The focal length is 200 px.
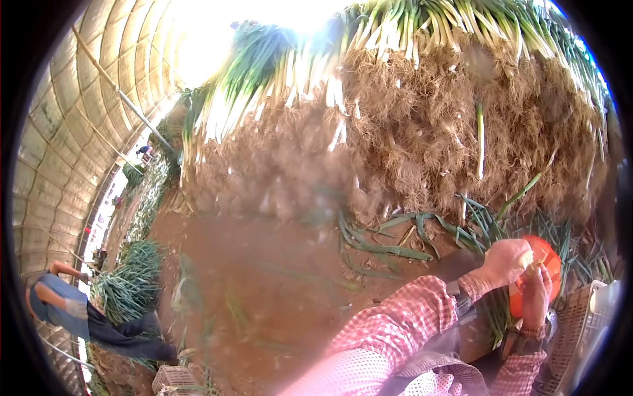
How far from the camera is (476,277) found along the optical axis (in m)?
0.262

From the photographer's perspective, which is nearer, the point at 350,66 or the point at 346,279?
the point at 350,66

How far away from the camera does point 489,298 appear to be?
51.6 centimetres

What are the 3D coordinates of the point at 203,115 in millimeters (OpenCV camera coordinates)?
(-728, -576, 974)

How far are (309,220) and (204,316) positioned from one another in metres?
0.983

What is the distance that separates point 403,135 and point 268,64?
77.8 centimetres

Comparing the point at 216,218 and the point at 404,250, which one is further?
the point at 216,218

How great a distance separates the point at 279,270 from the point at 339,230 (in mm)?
354

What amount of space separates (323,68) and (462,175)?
68.8cm

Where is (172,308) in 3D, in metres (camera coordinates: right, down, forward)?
(-1.297, 0.844, 1.229)

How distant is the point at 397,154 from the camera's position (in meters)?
0.696

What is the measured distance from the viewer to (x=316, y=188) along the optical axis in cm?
94.6

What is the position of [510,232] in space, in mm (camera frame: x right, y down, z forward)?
(812, 96, 591)

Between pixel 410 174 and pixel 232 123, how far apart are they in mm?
910

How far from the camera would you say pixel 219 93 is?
0.857 metres

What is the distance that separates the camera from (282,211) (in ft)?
3.621

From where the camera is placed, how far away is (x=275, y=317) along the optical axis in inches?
32.96

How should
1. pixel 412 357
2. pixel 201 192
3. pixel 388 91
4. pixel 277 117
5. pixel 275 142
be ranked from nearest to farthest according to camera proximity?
1. pixel 412 357
2. pixel 388 91
3. pixel 277 117
4. pixel 275 142
5. pixel 201 192

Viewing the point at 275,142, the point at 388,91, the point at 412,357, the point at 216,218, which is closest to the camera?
the point at 412,357

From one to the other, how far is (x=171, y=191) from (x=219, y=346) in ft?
8.882

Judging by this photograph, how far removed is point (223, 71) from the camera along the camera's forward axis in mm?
806

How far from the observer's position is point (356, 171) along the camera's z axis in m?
0.848

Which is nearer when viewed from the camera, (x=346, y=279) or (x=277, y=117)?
(x=277, y=117)
